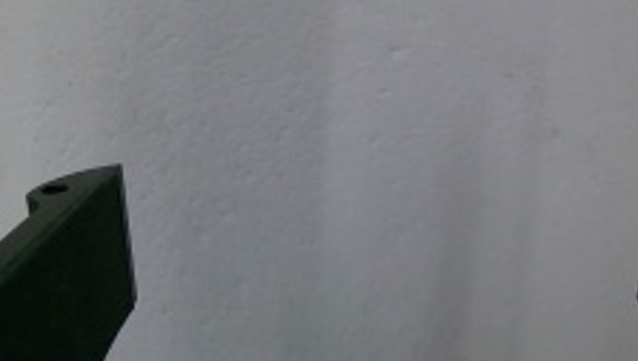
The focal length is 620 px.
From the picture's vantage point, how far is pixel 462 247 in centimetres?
17.5

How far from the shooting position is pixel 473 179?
0.174m

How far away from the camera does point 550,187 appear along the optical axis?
0.172m

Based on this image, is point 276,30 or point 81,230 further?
point 276,30

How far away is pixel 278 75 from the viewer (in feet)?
0.587

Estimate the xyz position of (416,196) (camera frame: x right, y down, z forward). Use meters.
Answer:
(0.028, 0.004, 0.176)

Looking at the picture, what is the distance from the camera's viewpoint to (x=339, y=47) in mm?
177

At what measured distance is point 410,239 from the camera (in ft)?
0.580

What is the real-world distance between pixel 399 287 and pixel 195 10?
0.100 meters

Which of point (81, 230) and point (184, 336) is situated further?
point (184, 336)

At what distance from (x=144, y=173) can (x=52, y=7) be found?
0.186ft

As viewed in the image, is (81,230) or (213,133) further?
(213,133)

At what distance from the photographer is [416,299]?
0.582 ft

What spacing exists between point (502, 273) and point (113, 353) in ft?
0.386

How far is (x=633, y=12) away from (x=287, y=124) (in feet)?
0.330

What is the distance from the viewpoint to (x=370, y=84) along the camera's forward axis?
176 millimetres

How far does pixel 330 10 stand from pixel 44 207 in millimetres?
111

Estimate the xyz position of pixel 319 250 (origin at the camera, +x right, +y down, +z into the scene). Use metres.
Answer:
(0.000, 0.020, 0.180)

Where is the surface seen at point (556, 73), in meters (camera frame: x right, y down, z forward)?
(0.066, -0.030, 0.171)

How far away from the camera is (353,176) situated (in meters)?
0.178

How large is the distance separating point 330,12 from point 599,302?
0.111m
